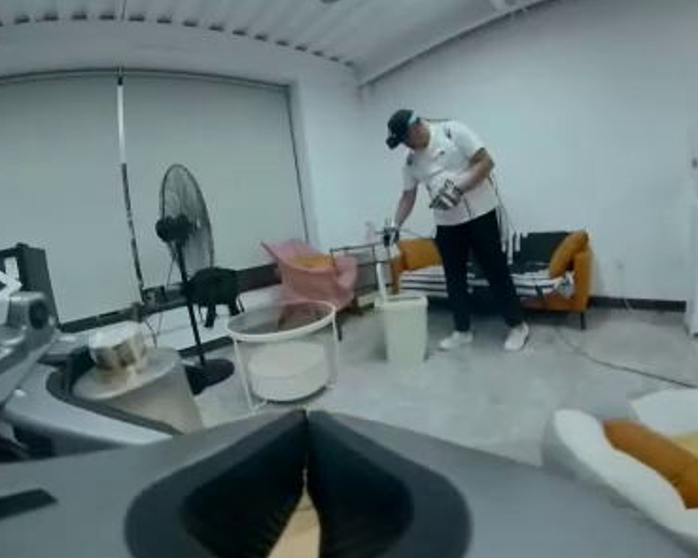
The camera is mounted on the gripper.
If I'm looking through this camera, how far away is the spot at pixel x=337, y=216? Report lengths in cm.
319.5 centimetres
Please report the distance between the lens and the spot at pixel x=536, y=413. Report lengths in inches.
45.2 inches
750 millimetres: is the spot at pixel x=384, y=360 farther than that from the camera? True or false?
true
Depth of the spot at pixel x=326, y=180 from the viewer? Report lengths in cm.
306.3 centimetres
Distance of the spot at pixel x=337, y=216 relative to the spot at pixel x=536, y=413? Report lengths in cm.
263.0 centimetres
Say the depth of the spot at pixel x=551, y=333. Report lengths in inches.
74.1 inches
